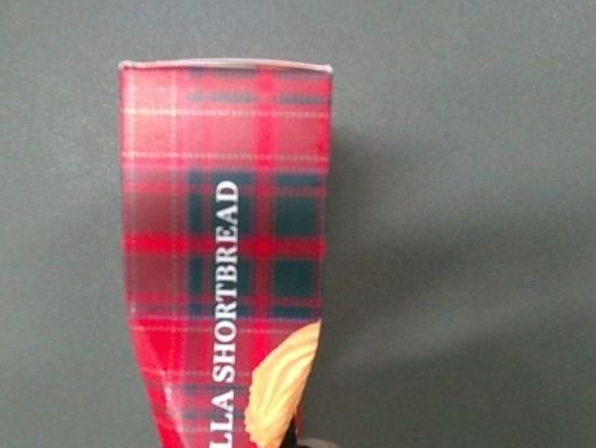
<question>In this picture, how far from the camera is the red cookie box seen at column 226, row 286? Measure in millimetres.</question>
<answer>93 millimetres</answer>
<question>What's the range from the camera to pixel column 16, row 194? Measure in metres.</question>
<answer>0.197 metres</answer>
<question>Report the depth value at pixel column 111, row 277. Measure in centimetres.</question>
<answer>19.9 centimetres</answer>
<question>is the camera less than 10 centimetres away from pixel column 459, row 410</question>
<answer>no</answer>
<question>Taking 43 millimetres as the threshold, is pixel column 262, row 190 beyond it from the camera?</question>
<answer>yes</answer>
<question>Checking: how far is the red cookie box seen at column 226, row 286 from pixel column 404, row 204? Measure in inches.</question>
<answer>4.7 inches</answer>
